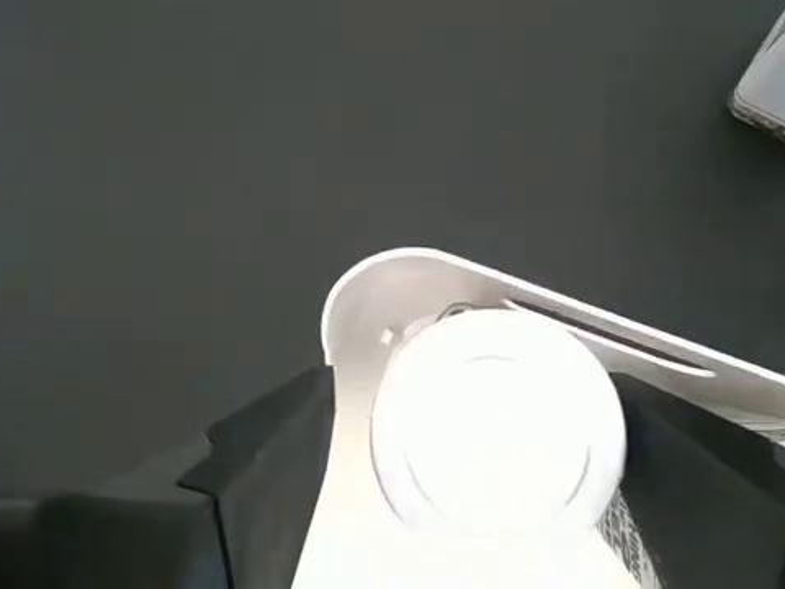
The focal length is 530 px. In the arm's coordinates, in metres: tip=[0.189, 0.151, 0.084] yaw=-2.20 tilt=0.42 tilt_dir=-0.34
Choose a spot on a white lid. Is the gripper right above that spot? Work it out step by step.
White lid: at (497, 421)
Going straight down, the gripper lands at: (473, 387)
Gap right in the image ≈ 0.005 m
Gap up in the image ≈ -0.002 m
Image right, in the arm's axes = (cos(yaw), sin(yaw)) = (cos(-2.20), sin(-2.20)) = (-0.589, -0.808)
Image up, in the arm's axes = (-sin(yaw), cos(yaw)) = (0.808, -0.589)
Move = gap right · image right + gap up · image up = 0.005 · (-0.589, -0.808) + (-0.002) · (0.808, -0.589) = (-0.005, -0.003) m
New position = tip + move = (0.189, 0.151) + (-0.005, -0.003) = (0.184, 0.148) m
Distance to move = √((-0.005)² + (-0.003)²) = 0.006 m
Lined up (within 0.02 m)? 0.006 < 0.02, so yes
